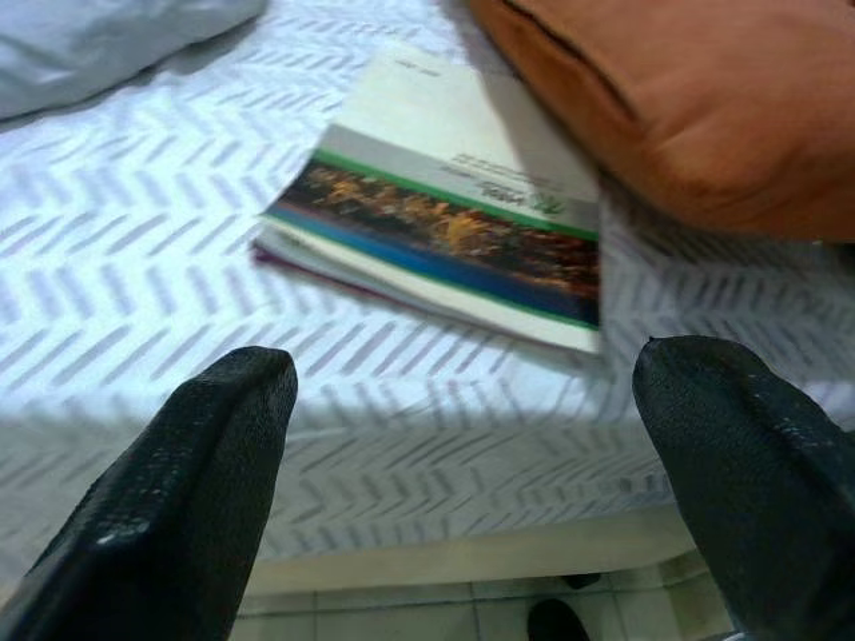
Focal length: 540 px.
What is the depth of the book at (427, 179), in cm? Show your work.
Physical size ≈ 19.7 cm
Edges: (316, 144), (597, 234)
Size in the image = √((597 − 316)² + (234 − 144)²) = 295 px
Depth = focal length × physical size / size in the image = 540 × 19.7 / 295 = 36.1 cm
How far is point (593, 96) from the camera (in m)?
0.316
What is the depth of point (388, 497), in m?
0.331
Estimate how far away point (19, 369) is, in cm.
24.4
